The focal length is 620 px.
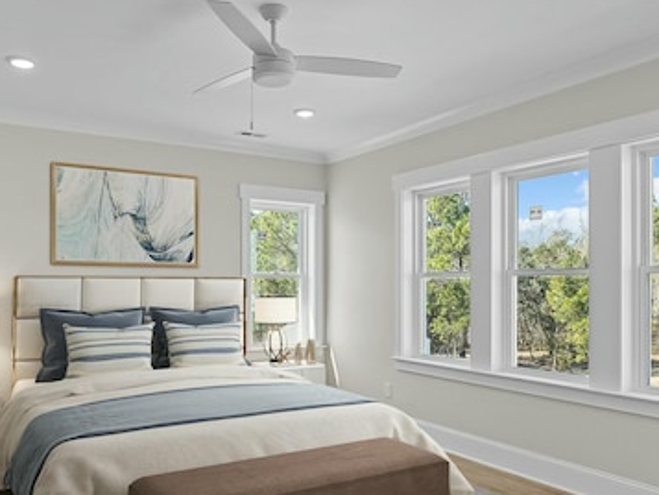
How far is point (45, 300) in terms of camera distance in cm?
445

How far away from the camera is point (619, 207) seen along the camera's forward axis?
11.9ft

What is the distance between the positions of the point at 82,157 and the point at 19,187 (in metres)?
0.53

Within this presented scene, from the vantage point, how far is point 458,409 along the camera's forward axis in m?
4.61

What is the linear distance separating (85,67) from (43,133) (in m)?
1.23

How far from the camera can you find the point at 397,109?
4669 mm

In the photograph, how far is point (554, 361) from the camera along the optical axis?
413cm

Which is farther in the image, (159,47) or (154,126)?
(154,126)

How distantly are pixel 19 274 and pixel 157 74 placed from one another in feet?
6.23

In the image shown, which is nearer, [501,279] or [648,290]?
[648,290]

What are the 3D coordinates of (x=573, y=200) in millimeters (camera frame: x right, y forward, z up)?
(1534, 4094, 290)

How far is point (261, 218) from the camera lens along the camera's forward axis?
5858 mm

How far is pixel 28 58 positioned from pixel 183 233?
2.02m

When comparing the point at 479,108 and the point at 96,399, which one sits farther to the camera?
the point at 479,108

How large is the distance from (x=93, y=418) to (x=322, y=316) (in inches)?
132

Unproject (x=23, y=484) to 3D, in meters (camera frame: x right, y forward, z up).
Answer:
(-1.38, 2.66, -1.07)

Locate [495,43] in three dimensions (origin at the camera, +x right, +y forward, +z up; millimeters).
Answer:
(882, 3484, 1089)

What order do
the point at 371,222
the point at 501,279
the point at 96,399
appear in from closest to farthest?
1. the point at 96,399
2. the point at 501,279
3. the point at 371,222

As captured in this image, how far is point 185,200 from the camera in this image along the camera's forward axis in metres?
5.27

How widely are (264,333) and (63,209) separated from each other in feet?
6.92

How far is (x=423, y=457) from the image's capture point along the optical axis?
273 cm

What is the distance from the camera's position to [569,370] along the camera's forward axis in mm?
4043

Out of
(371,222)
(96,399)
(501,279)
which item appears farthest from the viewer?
(371,222)
